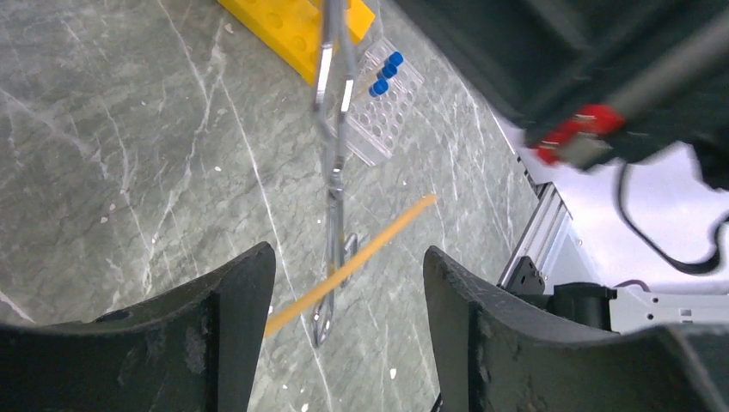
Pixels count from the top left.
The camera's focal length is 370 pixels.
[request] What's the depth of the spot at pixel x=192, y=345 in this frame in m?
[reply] 0.077 m.
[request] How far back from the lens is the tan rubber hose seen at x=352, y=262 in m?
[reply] 0.390 m.
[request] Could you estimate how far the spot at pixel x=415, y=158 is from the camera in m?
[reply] 0.480 m.
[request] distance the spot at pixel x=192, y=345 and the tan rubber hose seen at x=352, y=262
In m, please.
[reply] 0.315 m.
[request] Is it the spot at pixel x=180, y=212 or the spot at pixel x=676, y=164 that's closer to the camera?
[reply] The spot at pixel x=180, y=212.
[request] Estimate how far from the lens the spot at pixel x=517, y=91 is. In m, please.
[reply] 0.095 m.
